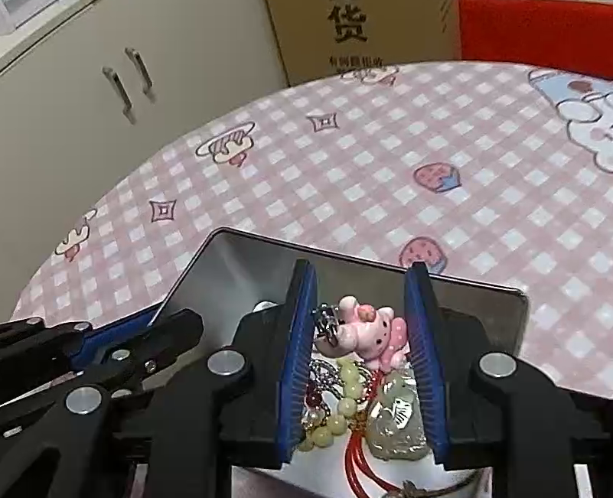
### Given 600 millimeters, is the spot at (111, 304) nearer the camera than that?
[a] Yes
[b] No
a

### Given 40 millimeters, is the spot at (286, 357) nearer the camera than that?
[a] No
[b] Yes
a

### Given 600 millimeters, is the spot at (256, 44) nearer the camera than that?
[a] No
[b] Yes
a

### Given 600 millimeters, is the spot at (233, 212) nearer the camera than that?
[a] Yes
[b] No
a

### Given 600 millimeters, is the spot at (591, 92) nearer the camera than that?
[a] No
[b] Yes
b

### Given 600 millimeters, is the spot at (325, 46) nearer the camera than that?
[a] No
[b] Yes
a

